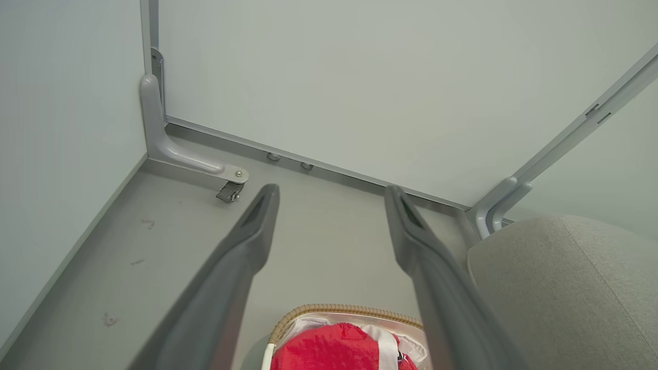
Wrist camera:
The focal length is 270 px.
Along the depth axis, the spot at (503, 235) lies beyond the clothing @ (329, 355) by 0.220 m.
Along the depth axis, the spot at (141, 197) lies beyond the spot at (288, 354) by 0.200 m.
Along the depth axis, the spot at (514, 192) lies beyond the spot at (283, 220) by 0.152 m.
Along the depth axis, the spot at (193, 11) lies beyond the spot at (57, 333) by 0.096 m.
